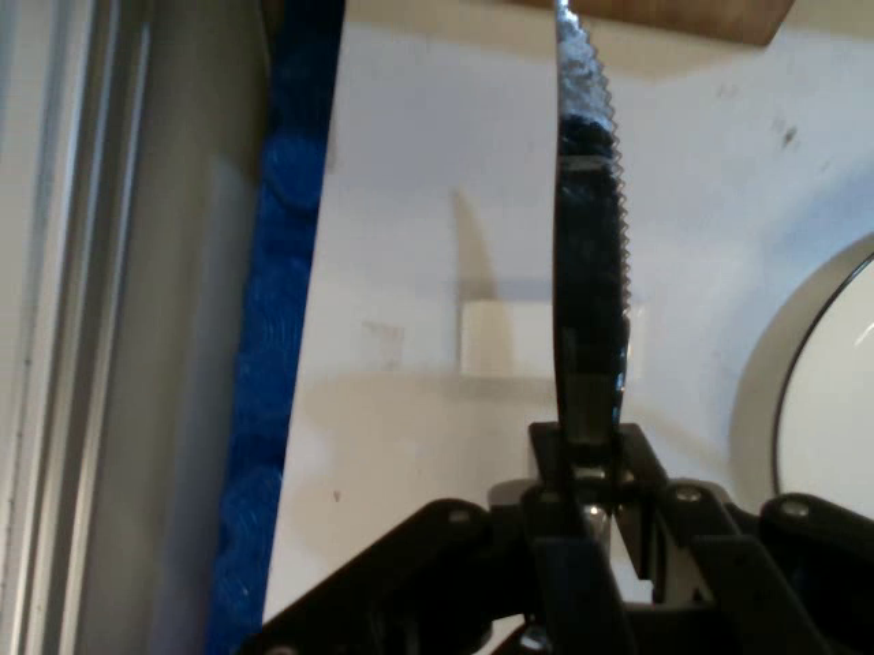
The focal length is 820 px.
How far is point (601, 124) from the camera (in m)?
0.16
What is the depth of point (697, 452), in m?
0.33
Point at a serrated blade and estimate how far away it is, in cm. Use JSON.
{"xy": [590, 296], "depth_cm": 16.1}
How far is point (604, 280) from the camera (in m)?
0.16
